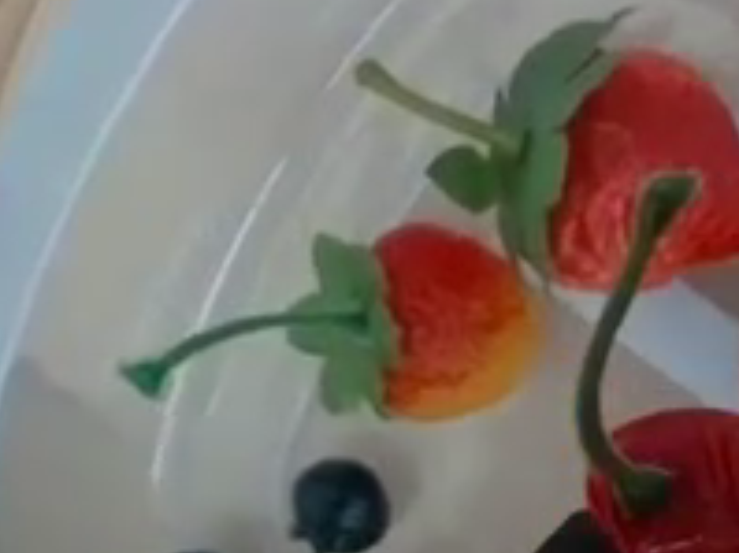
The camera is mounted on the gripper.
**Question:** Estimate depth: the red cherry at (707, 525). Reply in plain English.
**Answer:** 88 mm or so.

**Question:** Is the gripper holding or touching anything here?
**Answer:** No gripper can be clearly seen in this view, so I can't see it holding or touching anything.

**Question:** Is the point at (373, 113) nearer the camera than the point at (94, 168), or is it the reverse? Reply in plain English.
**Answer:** Should be the point at (94, 168).

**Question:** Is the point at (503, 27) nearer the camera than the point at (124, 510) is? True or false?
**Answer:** true

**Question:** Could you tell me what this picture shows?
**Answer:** It's a slightly blurry close-up of what look like artificial fruits, including red ones with green stems and a small dark round one, on a clear, shiny plastic-looking surface.

